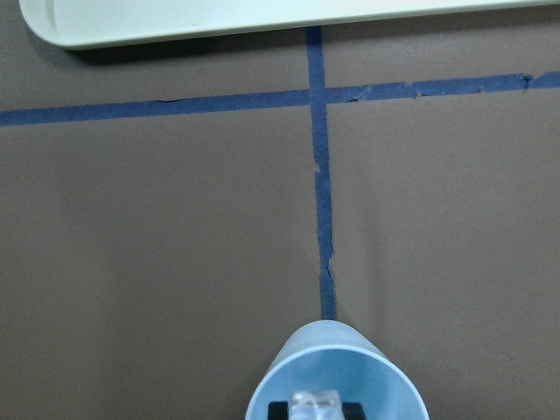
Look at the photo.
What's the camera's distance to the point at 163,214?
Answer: 25.7 centimeters
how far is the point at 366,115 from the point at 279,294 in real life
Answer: 12.3 centimeters
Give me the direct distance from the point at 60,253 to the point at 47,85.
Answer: 11.0 centimeters
